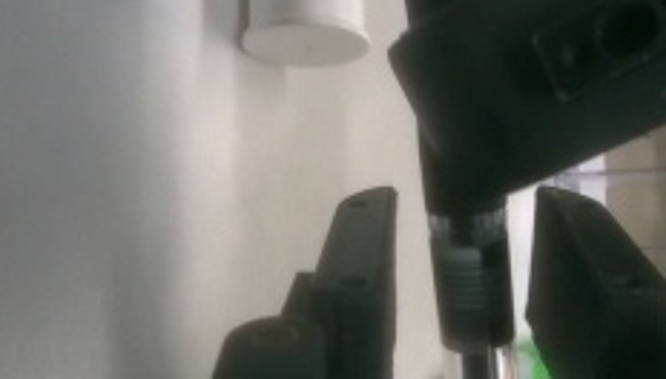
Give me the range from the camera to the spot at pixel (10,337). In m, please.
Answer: 0.096 metres
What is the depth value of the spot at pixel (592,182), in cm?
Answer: 32.9 centimetres
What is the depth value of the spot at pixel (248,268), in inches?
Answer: 5.4 inches
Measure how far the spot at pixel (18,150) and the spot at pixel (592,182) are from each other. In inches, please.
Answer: 11.8 inches
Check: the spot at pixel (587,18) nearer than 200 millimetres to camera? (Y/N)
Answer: Y
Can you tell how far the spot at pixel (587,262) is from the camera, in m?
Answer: 0.071 metres
